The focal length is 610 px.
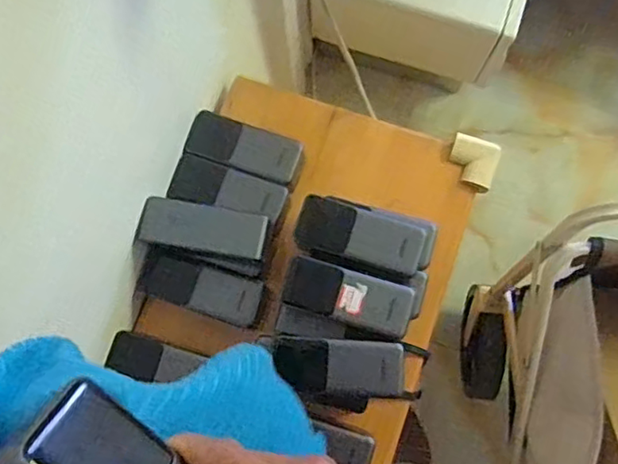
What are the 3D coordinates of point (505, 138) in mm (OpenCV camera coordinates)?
(395, -188, 1217)

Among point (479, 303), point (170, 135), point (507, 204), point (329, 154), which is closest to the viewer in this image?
point (170, 135)

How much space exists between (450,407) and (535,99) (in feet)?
2.140

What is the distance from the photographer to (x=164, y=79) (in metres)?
0.595

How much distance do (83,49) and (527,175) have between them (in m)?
0.956

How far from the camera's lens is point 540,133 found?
3.908 ft

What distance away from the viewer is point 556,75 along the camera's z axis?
1.265 metres

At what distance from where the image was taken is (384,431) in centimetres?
69.0

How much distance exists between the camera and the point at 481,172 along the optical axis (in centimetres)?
72.5

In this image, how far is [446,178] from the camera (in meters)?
0.732

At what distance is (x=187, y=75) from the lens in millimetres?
653

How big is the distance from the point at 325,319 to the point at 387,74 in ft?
2.256

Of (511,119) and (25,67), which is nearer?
(25,67)

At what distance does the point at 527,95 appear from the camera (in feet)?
4.145

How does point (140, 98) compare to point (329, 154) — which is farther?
point (329, 154)

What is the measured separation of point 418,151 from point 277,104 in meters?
0.182

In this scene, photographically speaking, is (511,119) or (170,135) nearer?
(170,135)

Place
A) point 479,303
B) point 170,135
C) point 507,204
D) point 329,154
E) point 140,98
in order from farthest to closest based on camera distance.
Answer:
point 507,204, point 479,303, point 329,154, point 170,135, point 140,98

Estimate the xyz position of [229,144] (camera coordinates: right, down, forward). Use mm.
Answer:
(-90, -100, 690)

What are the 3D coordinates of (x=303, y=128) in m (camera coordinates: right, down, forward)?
(-0.006, -0.127, 0.743)

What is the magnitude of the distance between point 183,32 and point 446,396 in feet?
2.817

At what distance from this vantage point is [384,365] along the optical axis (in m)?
0.595

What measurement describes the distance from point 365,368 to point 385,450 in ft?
0.483
